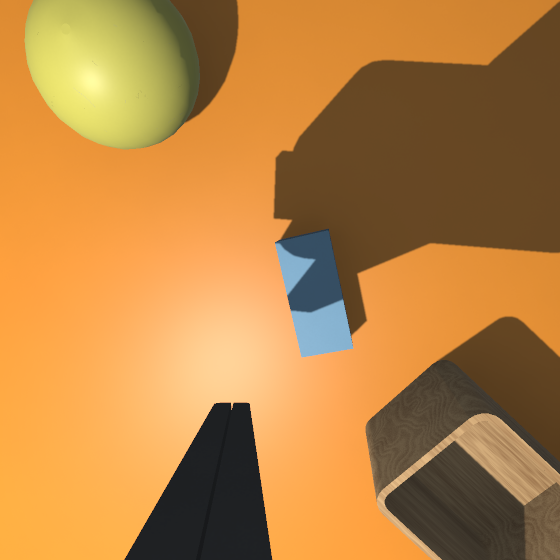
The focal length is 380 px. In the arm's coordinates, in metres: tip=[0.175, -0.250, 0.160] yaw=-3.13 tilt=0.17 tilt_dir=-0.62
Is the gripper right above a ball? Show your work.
Ball: pixel (114, 67)
Spot straight below the gripper: (265, 341)
Offset right in the image ≈ -0.042 m
Offset up in the image ≈ 0.120 m
Image right, in the arm's axes = (cos(yaw), sin(yaw)) = (cos(-3.13), sin(-3.13)) = (-1.000, -0.012)
Image up, in the arm's axes = (-sin(yaw), cos(yaw)) = (0.012, -1.000)
Move = offset right × image right + offset up × image up = -0.042 × (-1.000, -0.012) + 0.120 × (0.012, -1.000) = (0.043, -0.119) m
Target = tip + move = (0.175, -0.250) + (0.043, -0.119) = (0.218, -0.369) m
Length of the move = √(0.043² + (-0.119)²) = 0.127 m
Lined up (within 0.02 m)? 0.127 ≥ 0.02, so no
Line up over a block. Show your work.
Block: pixel (314, 293)
Spot straight below the gripper: (265, 341)
Offset right in the image ≈ 0.027 m
Offset up in the image ≈ 0.033 m
Image right, in the arm's axes = (cos(yaw), sin(yaw)) = (cos(-3.13), sin(-3.13)) = (-1.000, -0.012)
Image up, in the arm's axes = (-sin(yaw), cos(yaw)) = (0.012, -1.000)
Move = offset right × image right + offset up × image up = 0.027 × (-1.000, -0.012) + 0.033 × (0.012, -1.000) = (-0.027, -0.033) m
Target = tip + move = (0.175, -0.250) + (-0.027, -0.033) = (0.148, -0.283) m
Length of the move = √((-0.027)² + (-0.033)²) = 0.043 m
Lined up before moving (within 0.02 m)? 0.043 ≥ 0.02, so no
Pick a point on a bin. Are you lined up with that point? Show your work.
Bin: pixel (468, 477)
Spot straight below the gripper: (265, 341)
Offset right in the image ≈ 0.110 m
Offset up in the image ≈ -0.070 m
Image right, in the arm's axes = (cos(yaw), sin(yaw)) = (cos(-3.13), sin(-3.13)) = (-1.000, -0.012)
Image up, in the arm's axes = (-sin(yaw), cos(yaw)) = (0.012, -1.000)
Move = offset right × image right + offset up × image up = 0.110 × (-1.000, -0.012) + (-0.070) × (0.012, -1.000) = (-0.111, 0.069) m
Target = tip + move = (0.175, -0.250) + (-0.111, 0.069) = (0.064, -0.181) m
Length of the move = √((-0.111)² + 0.069²) = 0.131 m
Lined up (within 0.02 m)? 0.131 ≥ 0.02, so no
